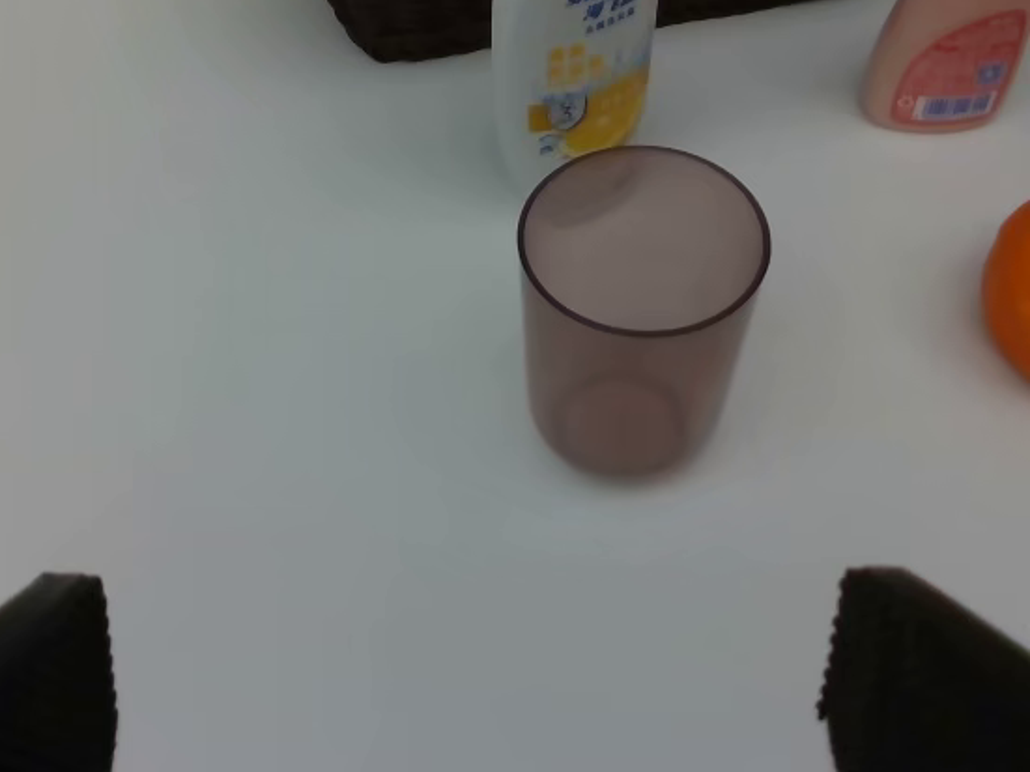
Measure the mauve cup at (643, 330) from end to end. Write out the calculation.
Actual size ≈ 10.7 cm
Endpoints: (643, 146), (643, 473)
Size in the image = 473 − 146 = 327 px
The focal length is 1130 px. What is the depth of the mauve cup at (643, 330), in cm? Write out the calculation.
Depth = focal length × actual size ÷ size in the image = 1130 × 10.7 ÷ 327 = 37.0 cm
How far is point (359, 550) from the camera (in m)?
0.38
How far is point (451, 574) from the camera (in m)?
0.37
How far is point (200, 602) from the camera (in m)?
0.37
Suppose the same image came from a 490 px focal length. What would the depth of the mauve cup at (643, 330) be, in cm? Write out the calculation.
Depth = focal length × actual size ÷ size in the image = 490 × 10.7 ÷ 327 = 16.0 cm
